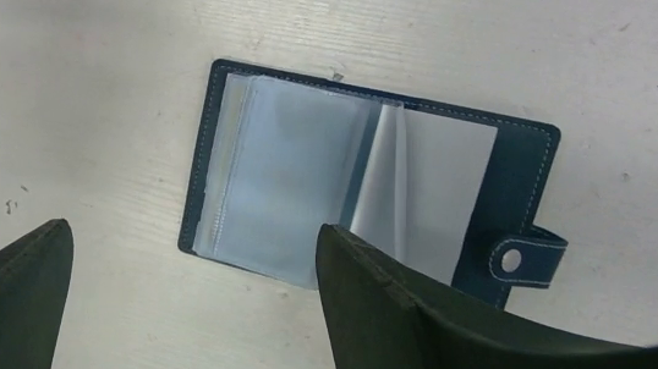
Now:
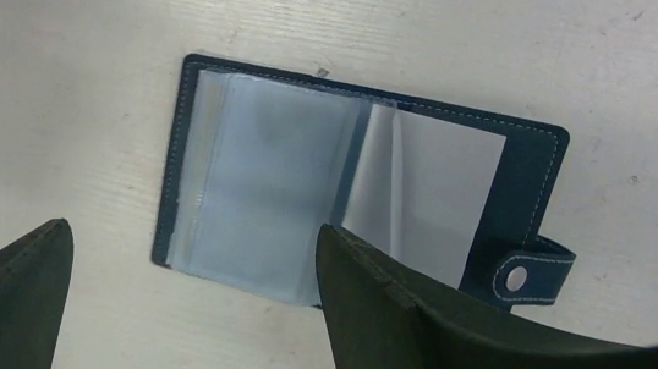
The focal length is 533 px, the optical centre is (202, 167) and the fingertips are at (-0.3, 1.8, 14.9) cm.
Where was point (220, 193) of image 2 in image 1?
[243, 185]
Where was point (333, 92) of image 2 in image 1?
[346, 94]
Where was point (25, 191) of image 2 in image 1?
[65, 183]
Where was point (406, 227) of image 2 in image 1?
[411, 215]
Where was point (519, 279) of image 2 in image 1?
[513, 261]
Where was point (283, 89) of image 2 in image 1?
[301, 91]
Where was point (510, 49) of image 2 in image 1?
[507, 56]
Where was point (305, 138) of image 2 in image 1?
[320, 135]
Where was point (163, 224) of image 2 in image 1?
[190, 213]
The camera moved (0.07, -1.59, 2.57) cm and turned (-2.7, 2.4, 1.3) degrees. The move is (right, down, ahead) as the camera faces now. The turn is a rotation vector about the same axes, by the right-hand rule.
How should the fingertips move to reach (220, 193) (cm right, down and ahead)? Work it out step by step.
In image 1: (243, 185)
Lens distortion: small
Without the rotation = (243, 185) rotated by (2.7, -2.4, -1.3) degrees = (221, 159)
Parallax in y = 159 - 193 = -34 px
Pixels from centre = 159 - 167 = -8 px
Depth = (focal length * move down - pixels from centre * move ahead) / parallax = (533 * (-1.59) - (-8) * 2.57) / (-34) = (-847.47 - (-20.56)) / (-34) = -826.91 / (-34) = 24.3 cm
Right of the camera = (x - centre x) * depth / focal length = (220 - 202) * 24.3 / 533 = 0.8 cm
Down from the camera = (y - centre y) * depth / focal length = (193 - 167) * 24.3 / 533 = 1.2 cm
From the fingertips = (right, down, depth) - fingertips = (0.8, 1.2, 24.3) - (-0.3, 1.8, 14.9) = (1.1, -0.6, 9.4) cm
Would the fingertips close on that exact spot? no
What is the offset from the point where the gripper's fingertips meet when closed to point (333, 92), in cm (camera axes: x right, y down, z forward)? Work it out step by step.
In image 1: (346, 94)
Lens distortion: small
Without the rotation = (346, 94) rotated by (2.7, -2.4, -1.3) degrees = (321, 66)
Parallax in y = 66 - 92 = -26 px
Pixels from centre = 66 - 167 = -101 px
Depth = (focal length * move down - pixels from centre * move ahead) / parallax = (533 * (-1.59) - (-101) * 2.57) / (-26) = (-847.47 - (-259.57)) / (-26) = -587.9 / (-26) = 22.6 cm
Right of the camera = (x - centre x) * depth / focal length = (333 - 202) * 22.6 / 533 = 5.6 cm
Down from the camera = (y - centre y) * depth / focal length = (92 - 167) * 22.6 / 533 = -3.2 cm
From the fingertips = (right, down, depth) - fingertips = (5.6, -3.2, 22.6) - (-0.3, 1.8, 14.9) = (5.9, -5.0, 7.7) cm
Would the fingertips close on that exact spot? no
